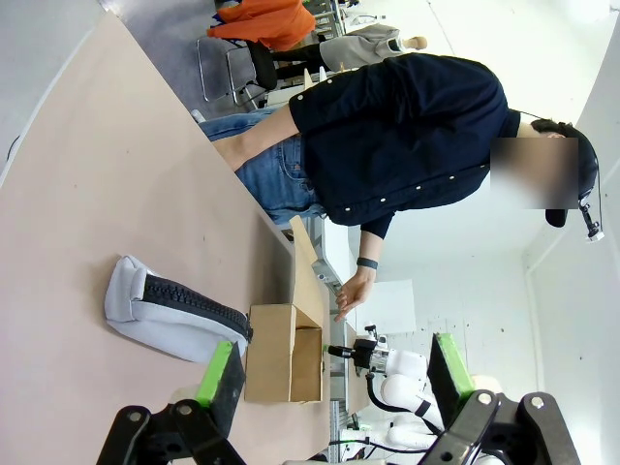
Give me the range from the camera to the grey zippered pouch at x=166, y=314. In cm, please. 31.0 cm
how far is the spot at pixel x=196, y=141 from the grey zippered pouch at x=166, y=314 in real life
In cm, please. 31.3 cm
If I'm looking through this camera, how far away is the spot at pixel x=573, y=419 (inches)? 80.5 in
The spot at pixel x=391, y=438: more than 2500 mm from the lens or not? No
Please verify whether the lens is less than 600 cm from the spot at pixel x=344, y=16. Yes
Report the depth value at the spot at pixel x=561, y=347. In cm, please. 242.8 cm
